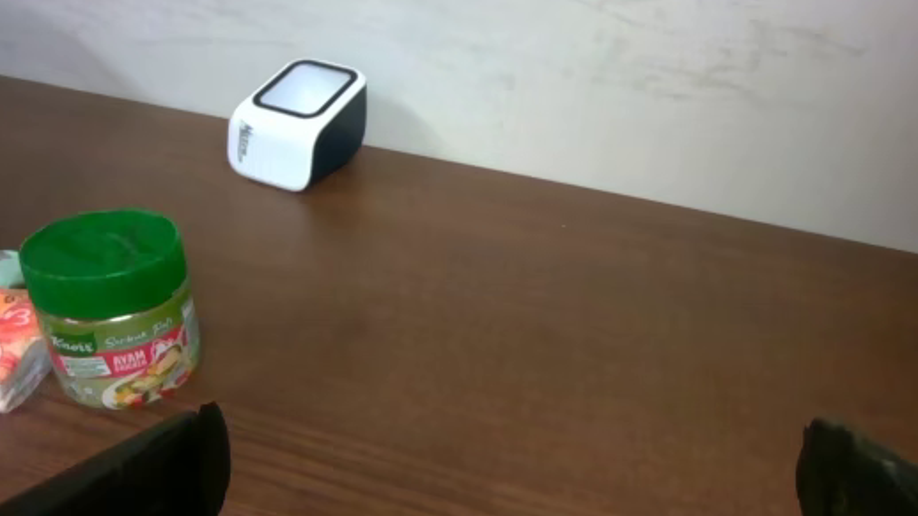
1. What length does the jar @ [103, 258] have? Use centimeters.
10.0 centimeters
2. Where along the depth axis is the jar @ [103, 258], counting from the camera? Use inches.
10.5 inches
